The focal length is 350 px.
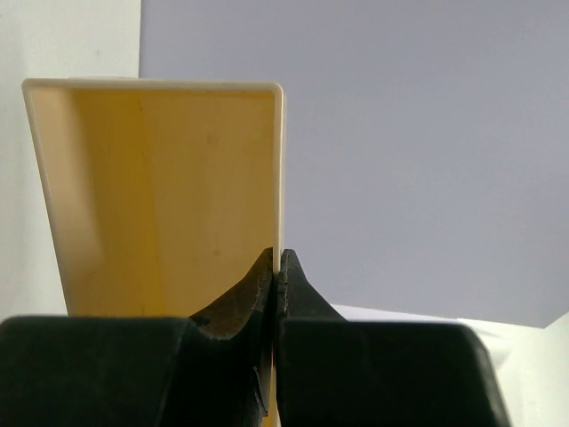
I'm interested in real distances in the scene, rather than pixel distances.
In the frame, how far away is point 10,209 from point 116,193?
0.115 meters

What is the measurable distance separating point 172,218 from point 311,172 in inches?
17.35

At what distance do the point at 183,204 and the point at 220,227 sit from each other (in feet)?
0.069

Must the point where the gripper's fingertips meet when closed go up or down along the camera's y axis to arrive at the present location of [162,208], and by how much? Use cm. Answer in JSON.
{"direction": "up", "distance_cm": 2.0}

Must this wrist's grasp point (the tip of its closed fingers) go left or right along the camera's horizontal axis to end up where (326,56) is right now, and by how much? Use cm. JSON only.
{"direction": "right", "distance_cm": 5.2}

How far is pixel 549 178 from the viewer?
0.630 meters

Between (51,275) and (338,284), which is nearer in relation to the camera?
(51,275)

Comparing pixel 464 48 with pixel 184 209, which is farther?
pixel 464 48

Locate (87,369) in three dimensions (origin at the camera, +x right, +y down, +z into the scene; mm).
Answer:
(-18, 14, 31)

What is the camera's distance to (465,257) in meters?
0.778

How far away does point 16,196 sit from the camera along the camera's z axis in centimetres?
20.9

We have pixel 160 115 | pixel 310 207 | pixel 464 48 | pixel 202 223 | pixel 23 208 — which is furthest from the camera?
pixel 310 207

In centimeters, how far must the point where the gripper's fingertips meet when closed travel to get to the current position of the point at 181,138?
6.7

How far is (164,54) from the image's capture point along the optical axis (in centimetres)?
44.7

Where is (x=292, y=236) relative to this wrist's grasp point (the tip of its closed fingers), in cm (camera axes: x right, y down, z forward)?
(0.6, 3.1, 55.7)

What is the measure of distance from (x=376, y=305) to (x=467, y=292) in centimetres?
22.7

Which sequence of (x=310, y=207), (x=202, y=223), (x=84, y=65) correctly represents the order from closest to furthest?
(x=202, y=223) → (x=84, y=65) → (x=310, y=207)

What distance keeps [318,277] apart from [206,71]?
0.513m

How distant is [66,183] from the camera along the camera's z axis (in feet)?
0.377

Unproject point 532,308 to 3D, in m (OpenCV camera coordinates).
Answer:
(0.669, 0.268, 0.958)

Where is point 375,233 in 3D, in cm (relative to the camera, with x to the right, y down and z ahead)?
(17.1, 4.5, 71.4)

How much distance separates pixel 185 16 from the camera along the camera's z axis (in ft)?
1.374

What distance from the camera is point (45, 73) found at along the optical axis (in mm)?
215

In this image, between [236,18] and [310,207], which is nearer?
[236,18]

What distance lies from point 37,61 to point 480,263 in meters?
0.854

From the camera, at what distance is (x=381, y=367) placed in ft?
0.101

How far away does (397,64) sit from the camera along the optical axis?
1.572 ft
